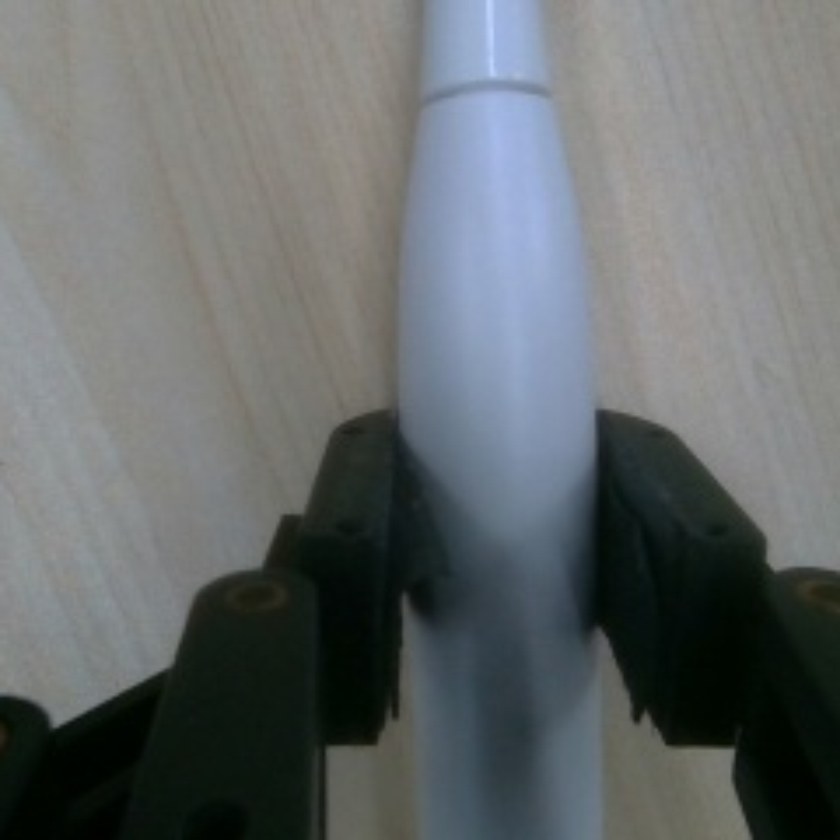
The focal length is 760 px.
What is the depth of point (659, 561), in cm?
7.7
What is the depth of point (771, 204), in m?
0.108
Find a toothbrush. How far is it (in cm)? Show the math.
Pixel: (495, 330)
Edges: (400, 421), (593, 418)
Apparent size = √((593 − 400)² + (421 − 418)²) = 193 px
Physical size ≈ 2.2 cm
Depth = focal length × physical size ÷ apparent size = 760 × 2.2 ÷ 193 = 8.7 cm
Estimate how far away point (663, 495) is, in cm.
8.0
